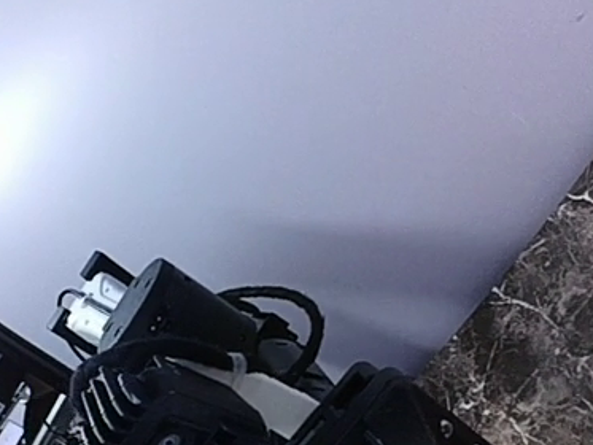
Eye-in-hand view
**Question:** Find the real distance, not the image one, between pixel 132,116 and pixel 348,26. Answer in mm. Return JSON.
**Answer:** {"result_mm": 296}

**Question:** How far into the scene is pixel 409,371, counting from the camera? Answer in mm. Return JSON.
**Answer:** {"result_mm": 777}

**Question:** Pixel 23,196 is how far from the camera? Answer in mm. Return JSON.
**Answer:** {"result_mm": 684}

**Question:** How far are pixel 522,174 and pixel 409,371 from each other? Answer in mm. Return JSON.
**Answer:** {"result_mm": 329}

**Question:** how far away is pixel 132,116 from the camera in this shot
Answer in mm. Return JSON.
**Answer:** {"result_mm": 671}

**Question:** How far back from the lens is pixel 358,215? Answer in mm. Return JSON.
**Answer:** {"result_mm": 715}

**Question:** Where along the depth axis is pixel 522,174, counting from the camera? Answer in mm. Return JSON.
**Answer:** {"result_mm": 711}

**Question:** how far is it pixel 23,196 to pixel 422,86
Answer in mm. Return JSON.
**Answer:** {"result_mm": 552}

